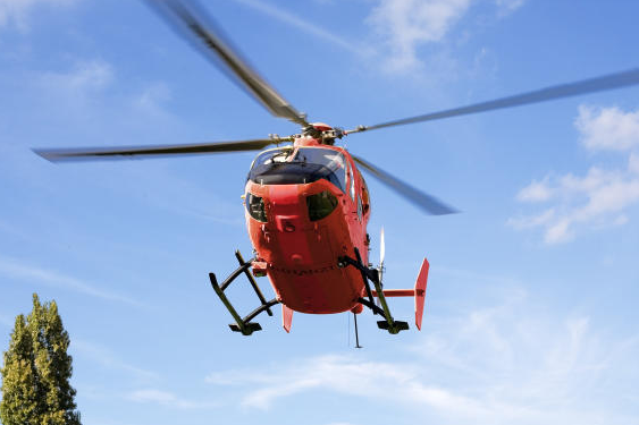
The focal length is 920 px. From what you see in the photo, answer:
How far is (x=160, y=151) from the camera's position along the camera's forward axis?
48.3ft

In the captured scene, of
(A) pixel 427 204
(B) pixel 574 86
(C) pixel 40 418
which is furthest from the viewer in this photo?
(C) pixel 40 418

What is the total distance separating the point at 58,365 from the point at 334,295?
3147 cm

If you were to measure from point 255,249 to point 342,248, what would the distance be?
137 cm

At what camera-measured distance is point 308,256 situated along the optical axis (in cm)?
1398

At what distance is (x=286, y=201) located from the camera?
13.4m

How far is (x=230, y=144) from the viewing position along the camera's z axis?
1534 cm

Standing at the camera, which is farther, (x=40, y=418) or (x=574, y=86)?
(x=40, y=418)

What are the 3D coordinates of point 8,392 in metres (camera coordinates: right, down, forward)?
(-14.16, 8.21, 41.66)

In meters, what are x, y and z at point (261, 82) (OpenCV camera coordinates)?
(-0.90, -2.02, 14.38)

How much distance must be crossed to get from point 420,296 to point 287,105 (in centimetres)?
513

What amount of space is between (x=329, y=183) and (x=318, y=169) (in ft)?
0.86

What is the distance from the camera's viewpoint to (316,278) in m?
14.4

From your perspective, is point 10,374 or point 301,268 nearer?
point 301,268

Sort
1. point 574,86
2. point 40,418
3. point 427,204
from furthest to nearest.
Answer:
point 40,418 → point 427,204 → point 574,86

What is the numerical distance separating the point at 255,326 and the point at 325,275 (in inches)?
84.8

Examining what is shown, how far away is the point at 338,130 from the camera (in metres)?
16.3

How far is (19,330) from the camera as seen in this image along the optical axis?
43184 mm

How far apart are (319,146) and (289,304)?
2723 millimetres

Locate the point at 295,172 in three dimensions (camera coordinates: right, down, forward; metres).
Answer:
(-0.35, -0.58, 13.48)

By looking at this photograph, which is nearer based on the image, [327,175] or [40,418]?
[327,175]

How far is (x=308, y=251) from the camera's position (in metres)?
13.9

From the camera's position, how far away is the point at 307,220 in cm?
1355
